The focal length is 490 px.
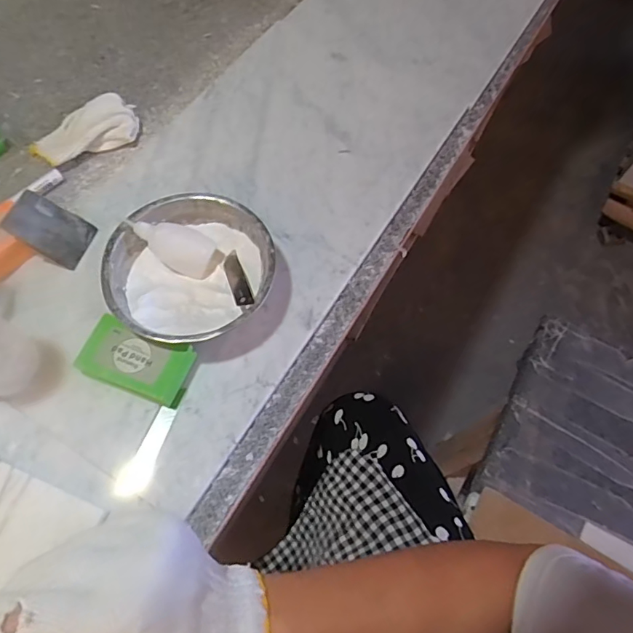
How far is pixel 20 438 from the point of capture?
0.448 meters

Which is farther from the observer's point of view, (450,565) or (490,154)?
(490,154)

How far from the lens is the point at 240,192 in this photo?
0.576 metres

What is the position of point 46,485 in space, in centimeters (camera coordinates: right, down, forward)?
(-23.7, 14.8, 43.0)

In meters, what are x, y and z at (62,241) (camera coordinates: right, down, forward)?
(-0.268, -0.079, 0.519)

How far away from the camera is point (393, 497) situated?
49.7 cm

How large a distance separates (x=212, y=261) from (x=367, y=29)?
434mm

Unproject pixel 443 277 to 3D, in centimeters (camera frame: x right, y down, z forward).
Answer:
(36.1, -11.1, 139.6)

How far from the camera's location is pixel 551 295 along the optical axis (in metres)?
1.407

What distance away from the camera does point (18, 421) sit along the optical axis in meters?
0.454

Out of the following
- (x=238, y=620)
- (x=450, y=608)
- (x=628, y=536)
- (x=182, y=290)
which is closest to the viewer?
(x=238, y=620)

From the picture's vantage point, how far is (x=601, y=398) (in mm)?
633

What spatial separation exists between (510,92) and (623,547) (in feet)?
4.532

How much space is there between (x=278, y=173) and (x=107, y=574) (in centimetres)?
46.1

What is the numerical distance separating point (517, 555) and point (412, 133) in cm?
48.0

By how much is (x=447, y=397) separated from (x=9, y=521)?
3.647ft

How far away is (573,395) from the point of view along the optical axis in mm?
633

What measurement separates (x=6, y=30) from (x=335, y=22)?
463 millimetres

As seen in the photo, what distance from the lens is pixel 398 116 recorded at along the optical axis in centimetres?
62.1

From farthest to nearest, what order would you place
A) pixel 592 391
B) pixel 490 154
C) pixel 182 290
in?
pixel 490 154, pixel 592 391, pixel 182 290

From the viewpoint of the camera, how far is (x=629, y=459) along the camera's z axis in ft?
1.975

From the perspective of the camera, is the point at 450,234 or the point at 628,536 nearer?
the point at 628,536

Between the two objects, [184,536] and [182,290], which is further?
[182,290]
